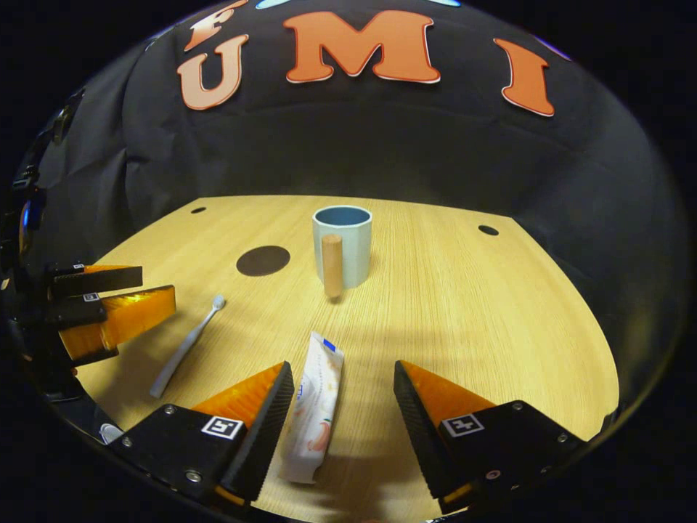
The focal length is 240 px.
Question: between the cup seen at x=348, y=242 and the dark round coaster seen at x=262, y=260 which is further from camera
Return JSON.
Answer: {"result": "dark round coaster"}

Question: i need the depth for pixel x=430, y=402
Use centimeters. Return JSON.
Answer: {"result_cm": 8.5}

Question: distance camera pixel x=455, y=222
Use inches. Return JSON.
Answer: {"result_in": 18.7}

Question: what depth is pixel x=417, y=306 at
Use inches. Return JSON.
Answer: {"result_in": 10.4}

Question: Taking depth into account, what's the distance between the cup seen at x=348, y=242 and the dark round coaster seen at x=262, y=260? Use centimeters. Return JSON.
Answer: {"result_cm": 16.8}

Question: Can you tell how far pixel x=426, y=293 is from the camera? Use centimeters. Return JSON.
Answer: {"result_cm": 28.4}

